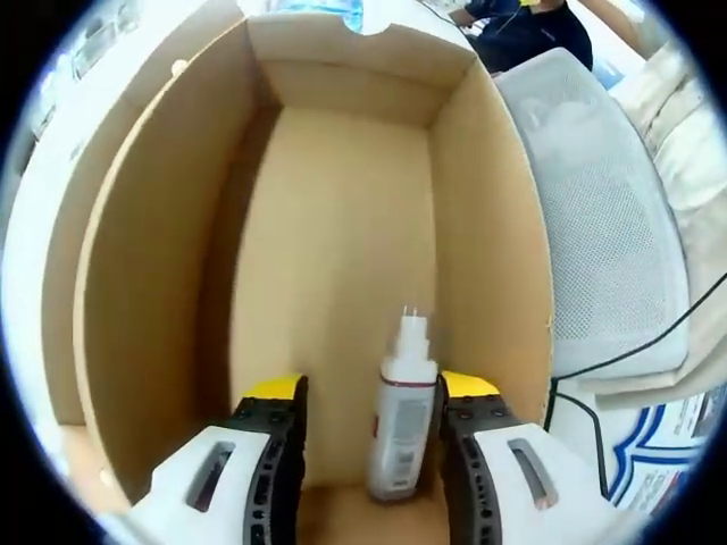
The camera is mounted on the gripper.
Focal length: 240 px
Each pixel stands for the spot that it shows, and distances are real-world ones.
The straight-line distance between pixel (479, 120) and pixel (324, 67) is 110 mm.
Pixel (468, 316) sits 115 mm from the camera.
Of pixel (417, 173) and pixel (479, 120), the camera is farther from pixel (417, 173).
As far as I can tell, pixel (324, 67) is 119 mm from the camera.
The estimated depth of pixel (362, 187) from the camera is 157 mm.
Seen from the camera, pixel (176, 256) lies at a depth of 88 mm.
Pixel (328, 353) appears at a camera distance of 130 mm.
